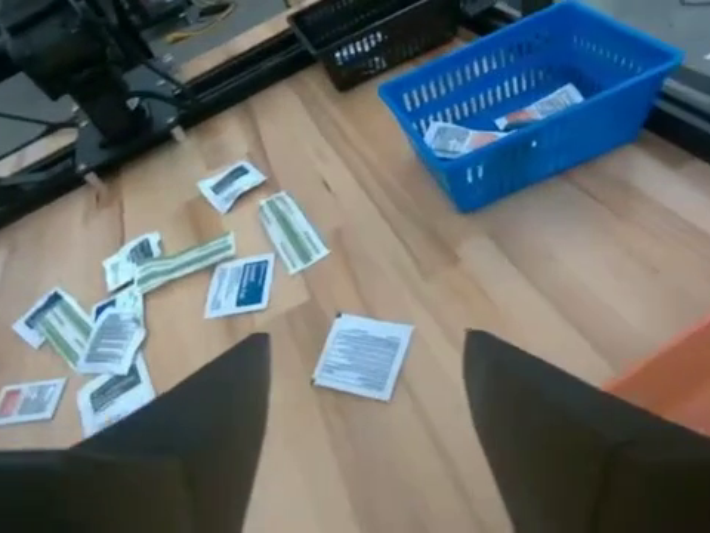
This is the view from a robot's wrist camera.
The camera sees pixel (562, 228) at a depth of two hundred ninety-eight millimetres.
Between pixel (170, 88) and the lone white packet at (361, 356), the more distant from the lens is pixel (170, 88).
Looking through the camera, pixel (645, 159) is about three hundred thirteen millimetres away.
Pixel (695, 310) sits two hundred forty-five millimetres from the camera.
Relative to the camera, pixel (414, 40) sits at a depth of four hundred fifty-eight millimetres.
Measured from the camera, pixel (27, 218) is five hundred five millimetres away.
